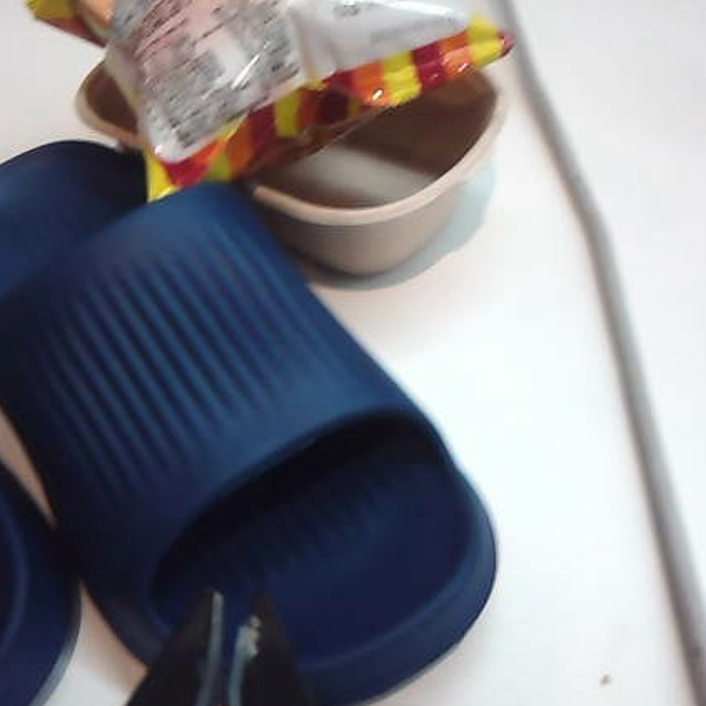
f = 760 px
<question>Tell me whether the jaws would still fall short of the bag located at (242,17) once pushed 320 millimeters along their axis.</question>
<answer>no</answer>
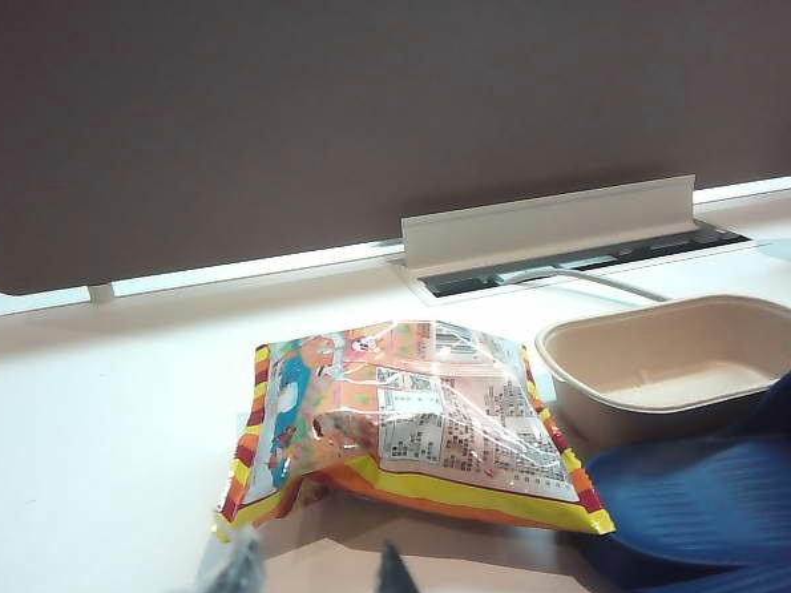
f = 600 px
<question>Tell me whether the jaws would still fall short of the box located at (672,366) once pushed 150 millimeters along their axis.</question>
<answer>yes</answer>
